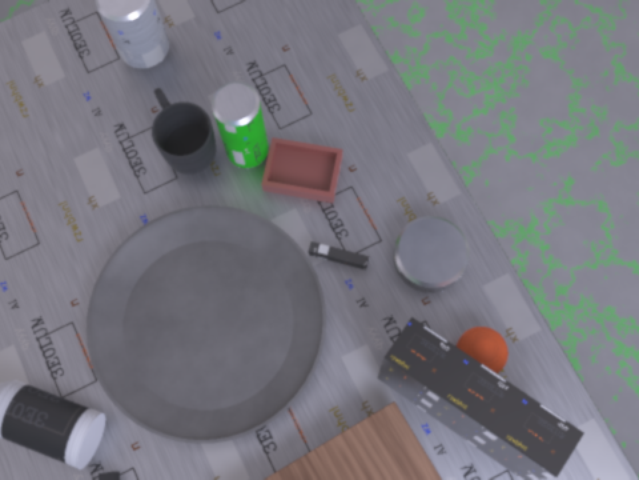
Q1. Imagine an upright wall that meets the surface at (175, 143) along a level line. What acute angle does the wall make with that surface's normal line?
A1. 1°

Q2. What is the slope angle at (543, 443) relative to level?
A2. 0°

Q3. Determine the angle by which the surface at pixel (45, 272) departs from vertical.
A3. 90°

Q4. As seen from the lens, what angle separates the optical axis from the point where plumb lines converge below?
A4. 17°

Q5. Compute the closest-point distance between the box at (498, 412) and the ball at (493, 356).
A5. 0.9 centimetres

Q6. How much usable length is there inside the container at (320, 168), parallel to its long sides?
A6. 7.6 centimetres

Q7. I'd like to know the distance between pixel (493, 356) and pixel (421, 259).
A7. 13.5 centimetres

